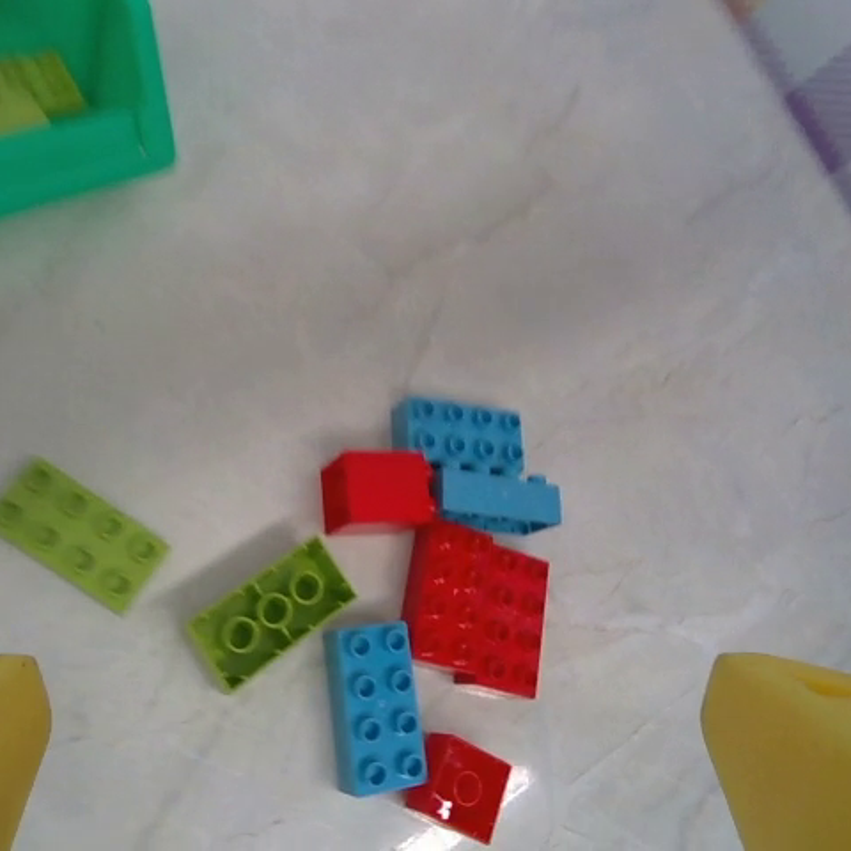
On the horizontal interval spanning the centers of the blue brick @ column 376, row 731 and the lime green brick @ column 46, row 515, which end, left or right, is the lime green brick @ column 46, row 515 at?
left
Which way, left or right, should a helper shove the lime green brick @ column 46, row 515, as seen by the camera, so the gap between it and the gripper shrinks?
right
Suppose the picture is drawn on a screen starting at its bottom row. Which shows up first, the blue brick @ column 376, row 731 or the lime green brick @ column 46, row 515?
the blue brick
